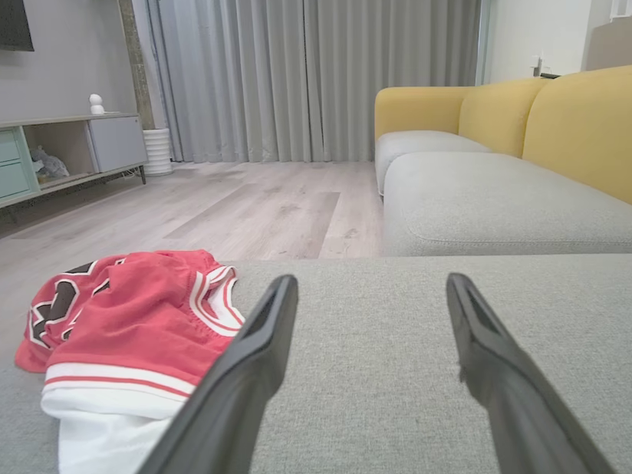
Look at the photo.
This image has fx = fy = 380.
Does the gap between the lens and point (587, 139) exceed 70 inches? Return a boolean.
False
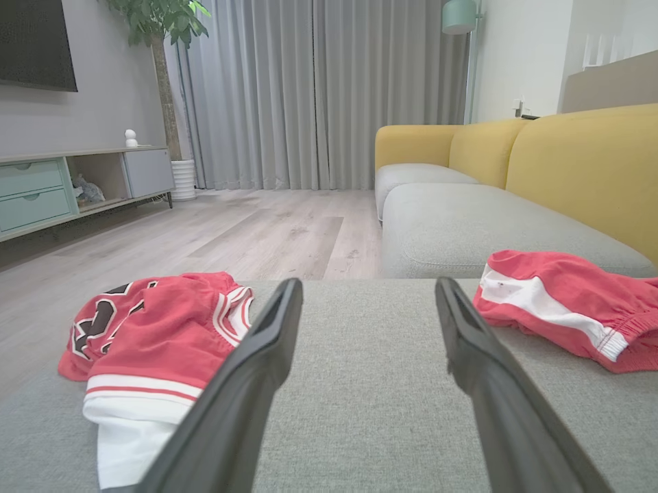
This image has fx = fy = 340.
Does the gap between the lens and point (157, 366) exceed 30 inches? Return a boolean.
False
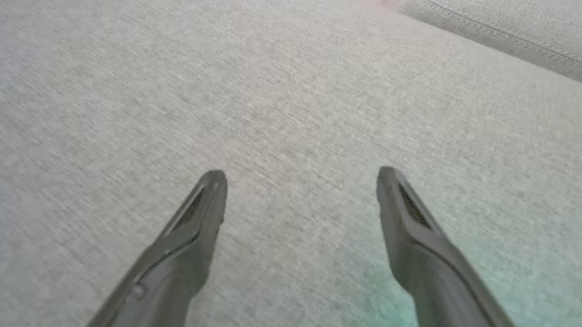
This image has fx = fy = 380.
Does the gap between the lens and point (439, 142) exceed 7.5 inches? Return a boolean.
False
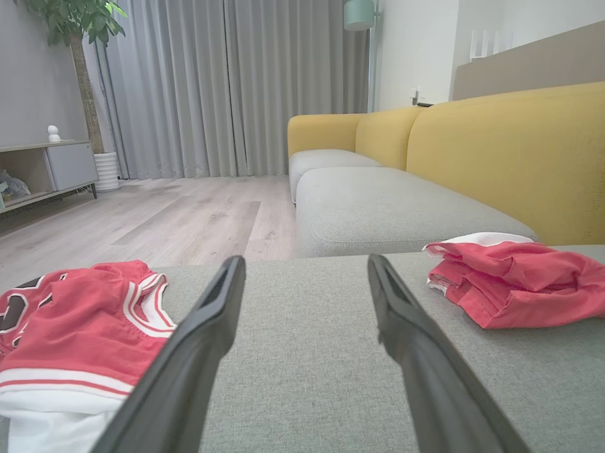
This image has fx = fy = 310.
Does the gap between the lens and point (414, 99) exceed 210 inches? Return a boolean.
False
